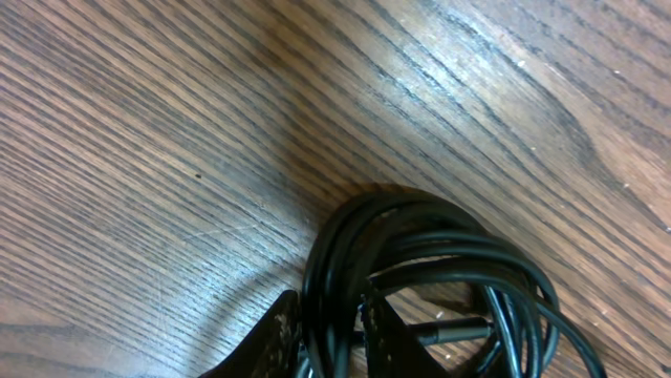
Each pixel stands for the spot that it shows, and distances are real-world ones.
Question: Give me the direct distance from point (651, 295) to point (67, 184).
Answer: 20.6cm

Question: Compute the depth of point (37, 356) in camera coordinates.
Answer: 12.9cm

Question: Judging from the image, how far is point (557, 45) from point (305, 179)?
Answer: 8.4cm

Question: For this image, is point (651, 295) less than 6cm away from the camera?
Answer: no

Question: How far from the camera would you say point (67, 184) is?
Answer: 10.9cm

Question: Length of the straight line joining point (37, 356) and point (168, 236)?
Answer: 7.6cm

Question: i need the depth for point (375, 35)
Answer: 9.8cm

